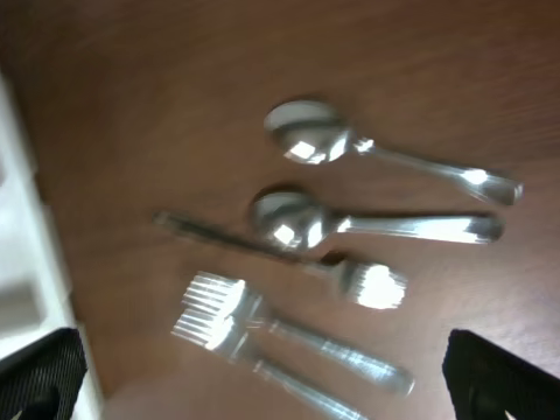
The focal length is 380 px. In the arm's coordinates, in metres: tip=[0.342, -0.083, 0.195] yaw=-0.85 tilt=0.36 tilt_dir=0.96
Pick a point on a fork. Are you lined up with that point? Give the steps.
Fork: pixel (218, 295)
Going straight down, the gripper lands at: (284, 233)
Offset right in the image ≈ -0.053 m
Offset up in the image ≈ -0.051 m
Image right, in the arm's axes = (cos(yaw), sin(yaw)) = (cos(-0.85), sin(-0.85)) = (0.660, -0.751)
Image up, in the arm's axes = (-sin(yaw), cos(yaw)) = (0.751, 0.660)
Move = offset right × image right + offset up × image up = -0.053 × (0.660, -0.751) + (-0.051) × (0.751, 0.660) = (-0.073, 0.006) m
Goal = tip + move = (0.342, -0.083) + (-0.073, 0.006) = (0.269, -0.077) m
Length of the move = √((-0.073)² + 0.006²) = 0.073 m
Lined up (within 0.02 m)? 0.073 ≥ 0.02, so no
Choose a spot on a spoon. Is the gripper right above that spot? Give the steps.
Spoon: pixel (293, 222)
Going straight down, the gripper lands at: (284, 233)
Offset right in the image ≈ 0.007 m
Offset up in the image ≈ 0.010 m
Image right, in the arm's axes = (cos(yaw), sin(yaw)) = (cos(-0.85), sin(-0.85)) = (0.660, -0.751)
Image up, in the arm's axes = (-sin(yaw), cos(yaw)) = (0.751, 0.660)
Move = offset right × image right + offset up × image up = 0.007 × (0.660, -0.751) + 0.010 × (0.751, 0.660) = (0.012, 0.001) m
Goal = tip + move = (0.342, -0.083) + (0.012, 0.001) = (0.354, -0.082) m
Length of the move = √(0.012² + 0.001²) = 0.012 m
Lined up (within 0.02 m)? 0.012 < 0.02, so yes
